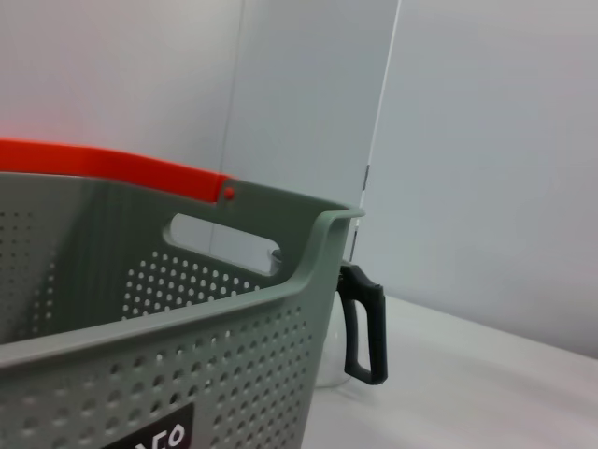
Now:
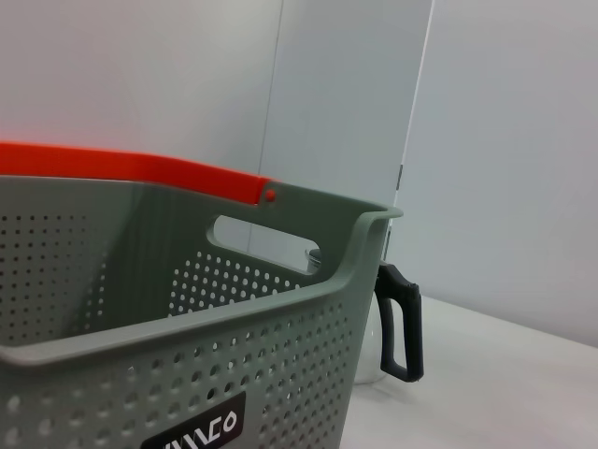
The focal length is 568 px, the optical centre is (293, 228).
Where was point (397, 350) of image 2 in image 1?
[361, 352]
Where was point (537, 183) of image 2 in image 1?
[501, 184]
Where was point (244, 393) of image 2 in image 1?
[192, 404]
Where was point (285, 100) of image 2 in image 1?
[249, 96]
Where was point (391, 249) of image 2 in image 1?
[358, 249]
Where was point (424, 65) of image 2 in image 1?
[391, 64]
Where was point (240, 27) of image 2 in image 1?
[201, 18]
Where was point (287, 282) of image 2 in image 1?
[246, 284]
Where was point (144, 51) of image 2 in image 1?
[97, 40]
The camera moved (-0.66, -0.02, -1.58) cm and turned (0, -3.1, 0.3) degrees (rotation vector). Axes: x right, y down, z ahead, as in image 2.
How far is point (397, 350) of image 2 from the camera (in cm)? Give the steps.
Match in image 1: (361, 352)
Lens distortion: small
Corrected for the turn = (361, 352) rotated by (0, 3.1, -0.3) degrees = (393, 353)
Disparity in x = 393 - 397 = -4 px, too small to triangulate
Depth ~ 64.4 cm
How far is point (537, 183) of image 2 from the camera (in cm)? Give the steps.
Match in image 1: (501, 184)
Lens distortion: small
Corrected for the turn = (501, 184) rotated by (0, 3.1, -0.3) degrees = (536, 182)
Disparity in x = 536 - 537 = -1 px, too small to triangulate
Depth ~ 85.8 cm
